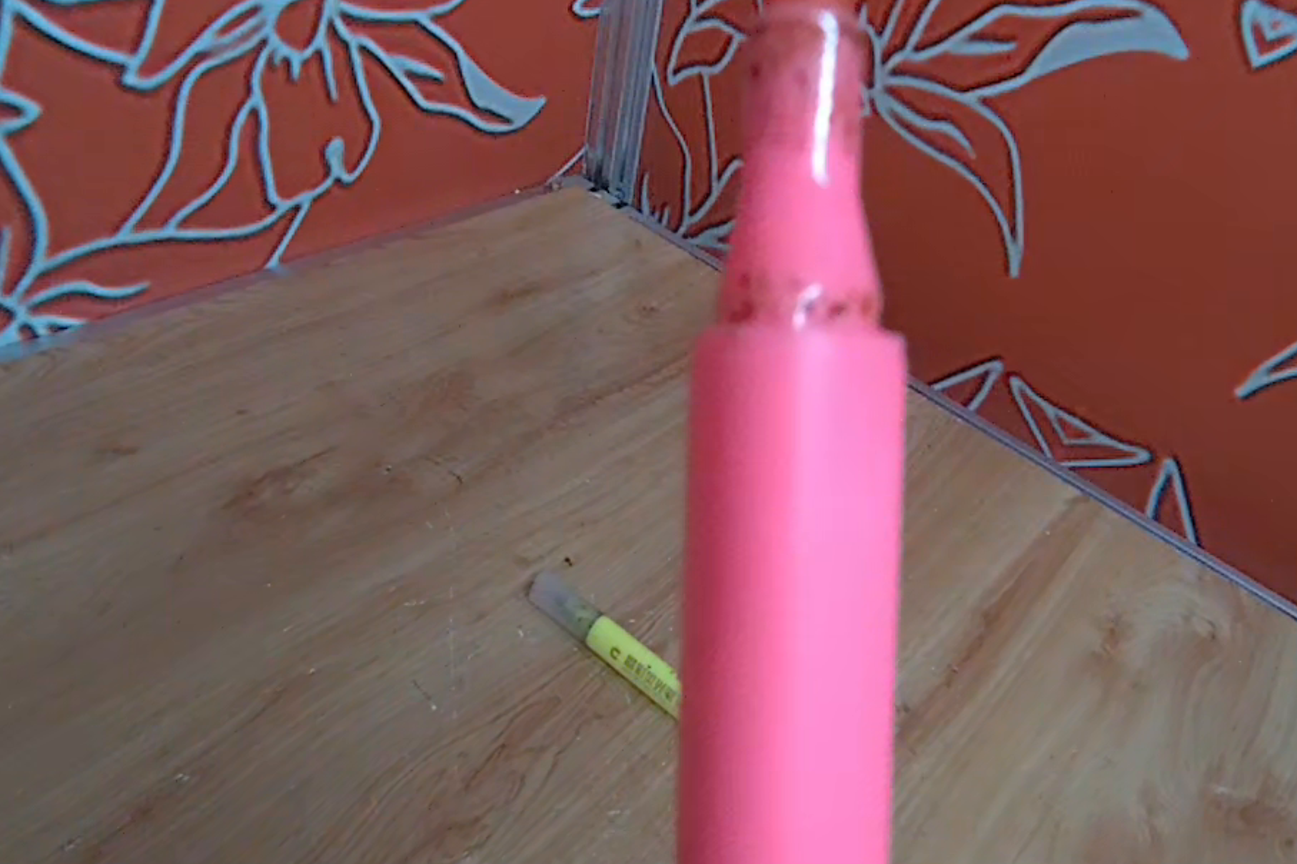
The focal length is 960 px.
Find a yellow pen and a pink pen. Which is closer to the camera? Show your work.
Yellow pen: pixel (556, 601), depth ≈ 43.8 cm
Pink pen: pixel (794, 428), depth ≈ 6.2 cm
Depths: 6.2 < 43.8
Closer to the camera: pink pen
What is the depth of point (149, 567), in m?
0.412
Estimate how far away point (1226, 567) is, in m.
0.654
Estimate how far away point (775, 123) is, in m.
0.065
